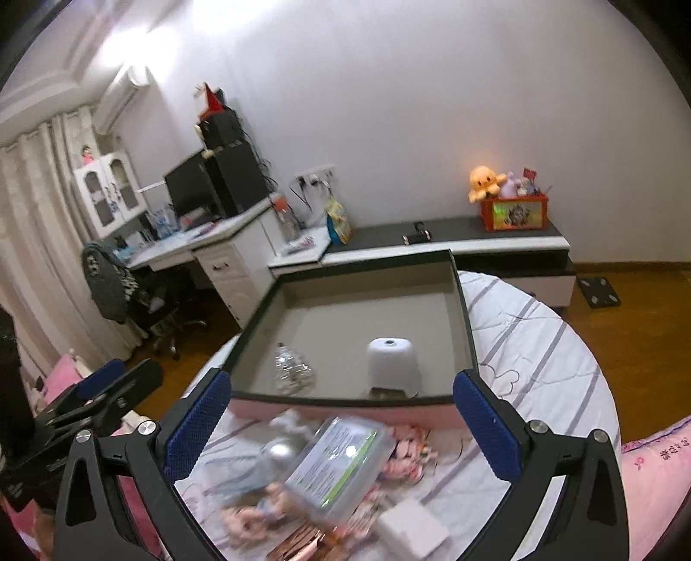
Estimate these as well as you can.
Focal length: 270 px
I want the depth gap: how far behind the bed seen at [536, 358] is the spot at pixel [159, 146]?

About 1267 millimeters

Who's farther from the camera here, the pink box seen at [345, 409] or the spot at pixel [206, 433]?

The pink box seen at [345, 409]

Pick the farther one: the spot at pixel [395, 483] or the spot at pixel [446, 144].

The spot at pixel [446, 144]

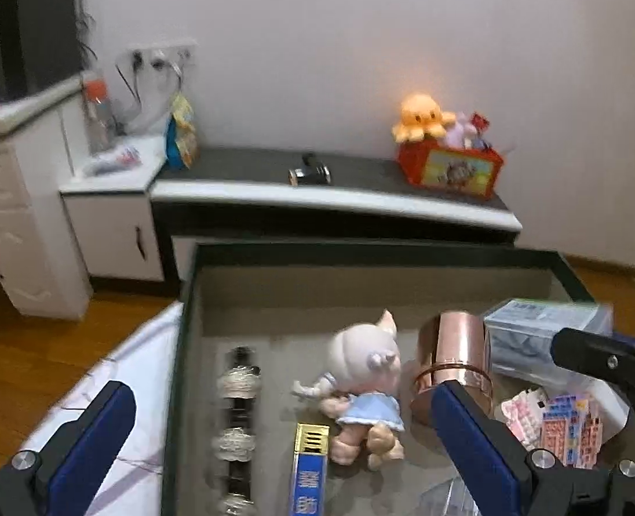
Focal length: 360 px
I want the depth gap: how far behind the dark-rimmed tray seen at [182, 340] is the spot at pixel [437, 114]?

About 879 millimeters

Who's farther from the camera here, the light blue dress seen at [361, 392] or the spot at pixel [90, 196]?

The spot at pixel [90, 196]

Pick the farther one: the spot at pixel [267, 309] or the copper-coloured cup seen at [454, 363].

The spot at pixel [267, 309]

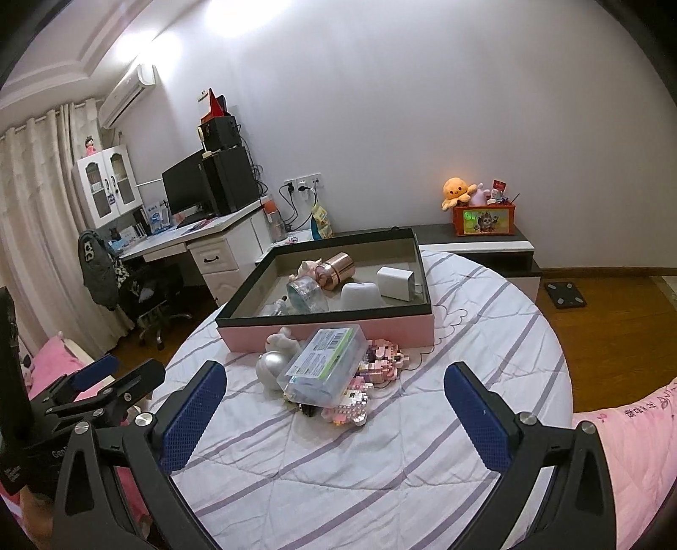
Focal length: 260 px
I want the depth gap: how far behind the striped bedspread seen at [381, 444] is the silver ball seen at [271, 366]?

About 69 millimeters

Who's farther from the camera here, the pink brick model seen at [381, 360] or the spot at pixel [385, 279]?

The spot at pixel [385, 279]

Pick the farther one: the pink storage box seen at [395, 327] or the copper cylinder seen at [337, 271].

The copper cylinder

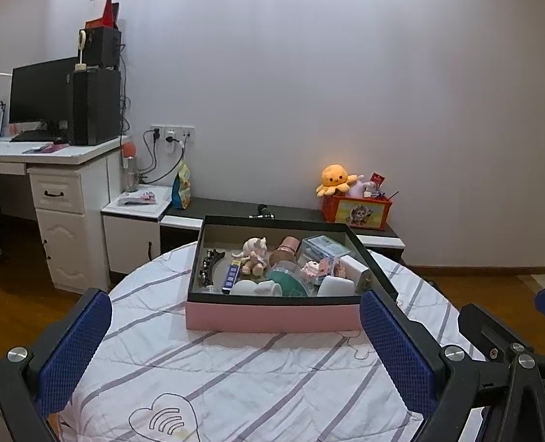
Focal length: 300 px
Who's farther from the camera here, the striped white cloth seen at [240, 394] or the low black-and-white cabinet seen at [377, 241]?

The low black-and-white cabinet

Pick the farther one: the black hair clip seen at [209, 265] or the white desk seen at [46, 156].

The white desk

